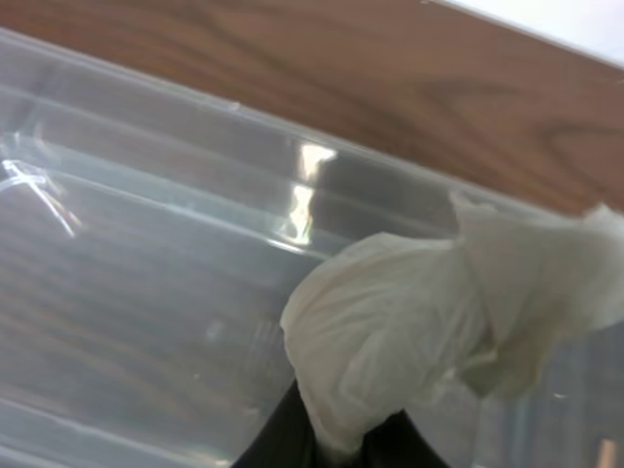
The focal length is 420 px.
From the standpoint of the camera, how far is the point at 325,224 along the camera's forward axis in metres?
0.25

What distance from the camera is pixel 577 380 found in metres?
0.23

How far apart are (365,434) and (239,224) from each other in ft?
0.61

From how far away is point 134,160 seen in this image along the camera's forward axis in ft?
0.79

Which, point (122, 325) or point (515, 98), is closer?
point (122, 325)

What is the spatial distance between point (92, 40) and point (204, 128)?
4.35 inches

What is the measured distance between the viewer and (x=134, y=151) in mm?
245

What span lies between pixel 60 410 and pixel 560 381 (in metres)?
0.26

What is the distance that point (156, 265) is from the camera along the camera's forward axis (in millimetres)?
230

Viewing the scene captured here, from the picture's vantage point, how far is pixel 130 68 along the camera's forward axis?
288 mm

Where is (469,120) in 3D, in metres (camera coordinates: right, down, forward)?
(0.114, -0.082, 0.298)

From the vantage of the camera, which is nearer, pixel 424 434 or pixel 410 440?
pixel 410 440

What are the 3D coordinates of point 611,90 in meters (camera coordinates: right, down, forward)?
(0.240, -0.115, 0.322)

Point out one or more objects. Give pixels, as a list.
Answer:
- crumpled white napkin (436,312)
- clear tub (112,261)

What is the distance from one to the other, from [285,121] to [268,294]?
0.12 m

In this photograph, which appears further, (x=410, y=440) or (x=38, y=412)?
(x=38, y=412)

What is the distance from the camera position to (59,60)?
263mm

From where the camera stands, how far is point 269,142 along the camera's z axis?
10.62 inches
